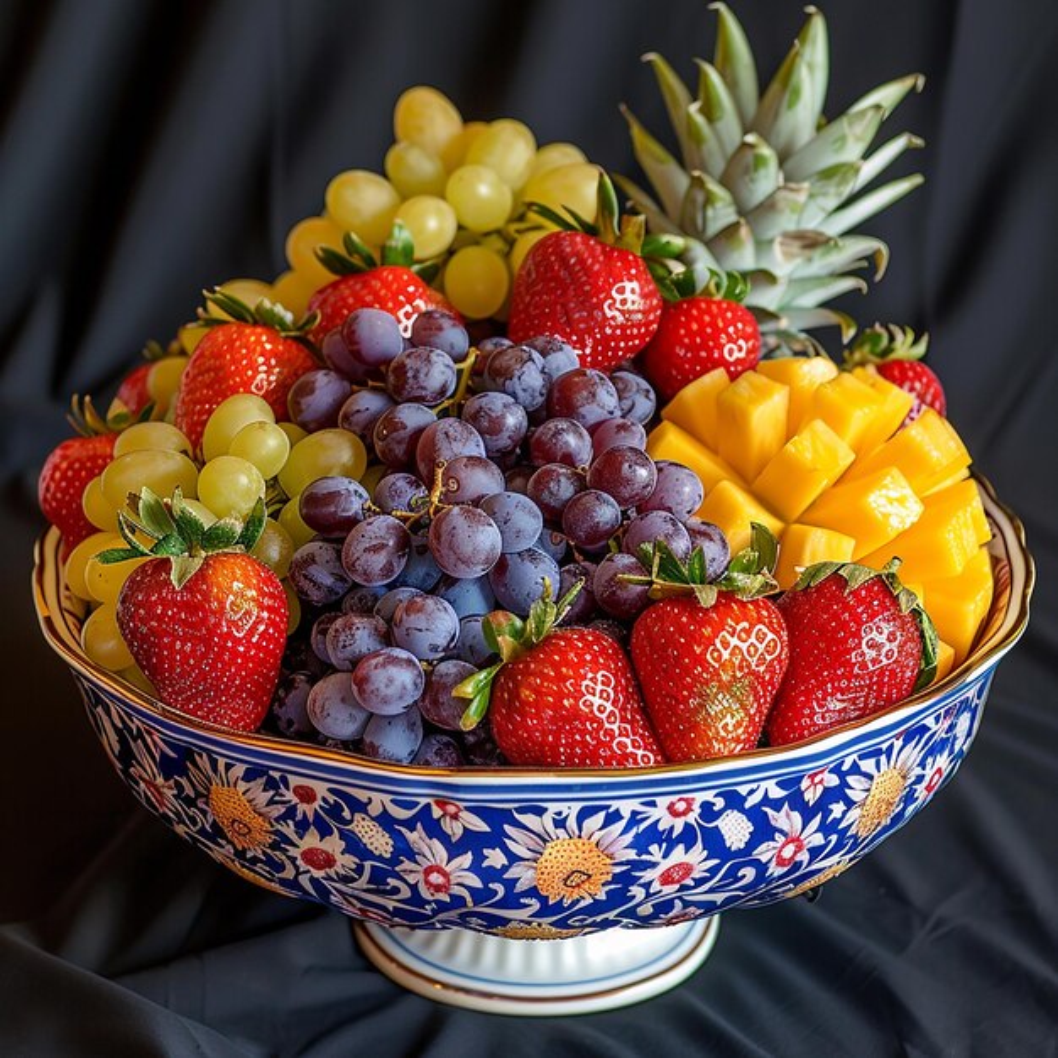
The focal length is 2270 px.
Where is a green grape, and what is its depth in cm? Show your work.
Location: (149, 475)
Endpoints: (103, 482), (196, 469)
Size in the image = sqrt((196 - 103)^2 + (482 - 469)^2) = 94 px
Physical size: about 2.7 cm
Depth = focal length * physical size / size in the image = 2270 * 2.7 / 94 = 65.2 cm
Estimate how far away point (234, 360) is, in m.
0.677
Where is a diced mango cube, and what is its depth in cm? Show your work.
Location: (938, 536)
Endpoints: (901, 568), (979, 501)
Size in the image = sqrt((979 - 901)^2 + (568 - 501)^2) = 103 px
Physical size: about 3.0 cm
Depth = focal length * physical size / size in the image = 2270 * 3.0 / 103 = 66.1 cm
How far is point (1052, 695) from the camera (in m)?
0.848
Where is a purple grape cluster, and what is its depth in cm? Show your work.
Location: (465, 523)
Endpoints: (306, 739), (580, 364)
Size in the image = sqrt((580 - 306)^2 + (739 - 364)^2) = 464 px
Physical size: about 12.5 cm
Depth = focal length * physical size / size in the image = 2270 * 12.5 / 464 = 61.2 cm
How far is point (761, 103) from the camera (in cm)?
82.6
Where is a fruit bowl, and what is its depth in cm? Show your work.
Location: (541, 827)
Endpoints: (156, 813), (947, 779)
Size in the image = sqrt((947 - 156)^2 + (813 - 779)^2) = 792 px
Physical size: about 21.0 cm
Depth = focal length * physical size / size in the image = 2270 * 21.0 / 792 = 60.2 cm
